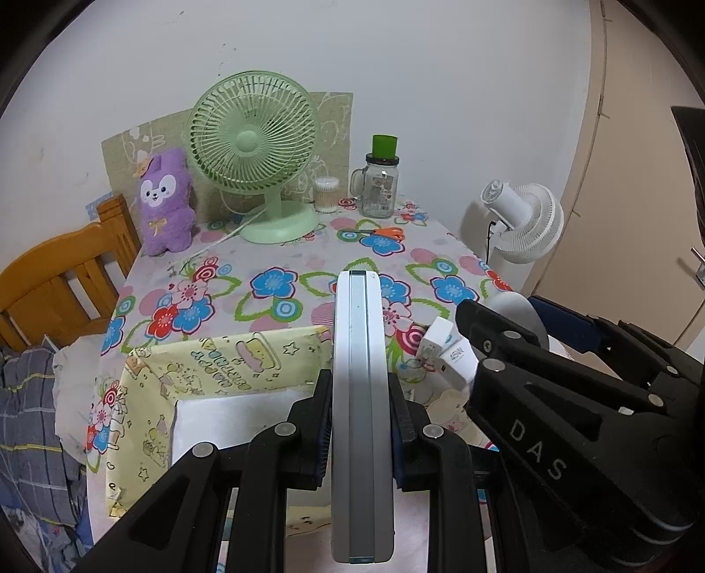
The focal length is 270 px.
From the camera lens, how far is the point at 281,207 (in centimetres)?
52.6

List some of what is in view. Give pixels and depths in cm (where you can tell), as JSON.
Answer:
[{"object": "grey earbud case", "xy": [518, 309], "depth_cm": 12.8}, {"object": "wooden chair", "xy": [57, 273]}, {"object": "flowered table", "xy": [282, 282], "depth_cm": 41.8}, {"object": "yellow patterned box", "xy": [229, 357], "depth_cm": 22.2}, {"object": "white fan", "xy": [525, 221], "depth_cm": 68.9}, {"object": "green fan", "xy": [256, 154], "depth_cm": 33.9}]

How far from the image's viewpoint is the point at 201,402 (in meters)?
0.250

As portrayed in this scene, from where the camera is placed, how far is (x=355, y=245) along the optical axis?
504 millimetres

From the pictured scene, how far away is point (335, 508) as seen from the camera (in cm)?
6.6

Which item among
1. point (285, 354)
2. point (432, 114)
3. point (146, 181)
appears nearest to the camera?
point (285, 354)

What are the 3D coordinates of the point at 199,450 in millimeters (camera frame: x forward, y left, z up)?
(62, 46, -42)

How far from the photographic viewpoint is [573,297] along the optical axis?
1.011m

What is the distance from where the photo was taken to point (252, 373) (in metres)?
0.239

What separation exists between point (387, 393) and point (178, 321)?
378 millimetres

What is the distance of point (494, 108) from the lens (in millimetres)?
592

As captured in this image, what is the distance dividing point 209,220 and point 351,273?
0.602 metres

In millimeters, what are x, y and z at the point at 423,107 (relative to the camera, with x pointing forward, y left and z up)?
(555, -181, 529)

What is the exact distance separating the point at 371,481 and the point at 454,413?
23.1 centimetres

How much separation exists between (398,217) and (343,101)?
1.040 ft

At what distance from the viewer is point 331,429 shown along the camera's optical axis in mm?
86

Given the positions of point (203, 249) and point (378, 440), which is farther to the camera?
point (203, 249)

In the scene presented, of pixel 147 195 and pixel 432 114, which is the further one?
pixel 432 114
